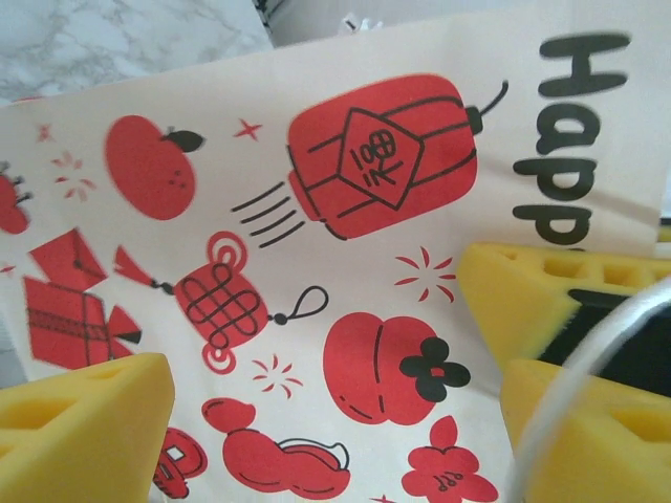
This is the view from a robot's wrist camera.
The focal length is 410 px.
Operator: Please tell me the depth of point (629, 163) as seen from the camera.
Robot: Roughly 10.8 centimetres
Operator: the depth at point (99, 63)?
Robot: Roughly 39.7 centimetres
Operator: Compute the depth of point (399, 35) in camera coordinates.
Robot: Roughly 11.6 centimetres
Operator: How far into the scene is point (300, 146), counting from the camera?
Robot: Roughly 13.1 centimetres
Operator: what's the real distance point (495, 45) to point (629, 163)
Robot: Roughly 4.8 centimetres
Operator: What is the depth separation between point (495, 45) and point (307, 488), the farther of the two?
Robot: Roughly 7.3 centimetres
